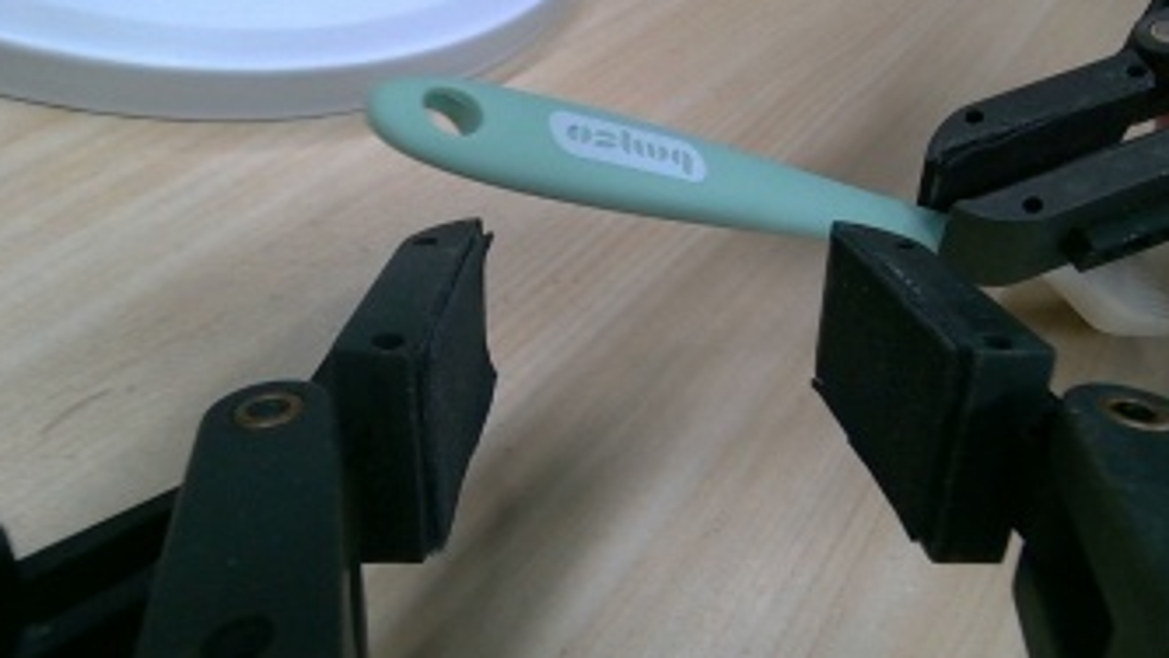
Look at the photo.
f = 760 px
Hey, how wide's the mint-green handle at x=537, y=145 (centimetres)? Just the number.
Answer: 1.2
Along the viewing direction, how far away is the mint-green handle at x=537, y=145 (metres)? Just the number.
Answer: 0.093
